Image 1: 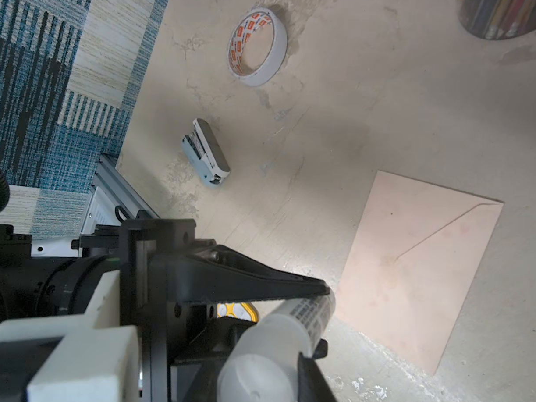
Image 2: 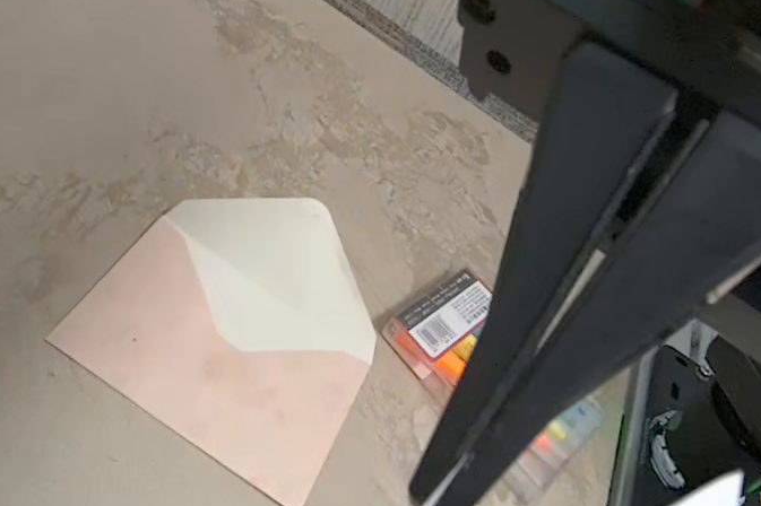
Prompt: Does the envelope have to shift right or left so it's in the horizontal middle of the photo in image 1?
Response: left

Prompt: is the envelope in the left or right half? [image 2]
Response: left

